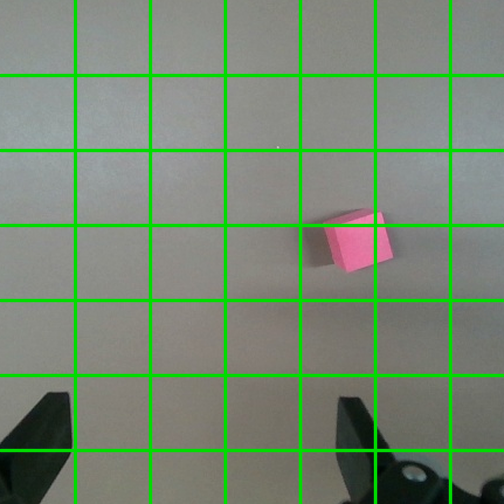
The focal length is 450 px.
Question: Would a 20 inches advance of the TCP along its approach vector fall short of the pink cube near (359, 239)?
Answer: no

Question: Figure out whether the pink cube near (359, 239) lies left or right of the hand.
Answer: Right!

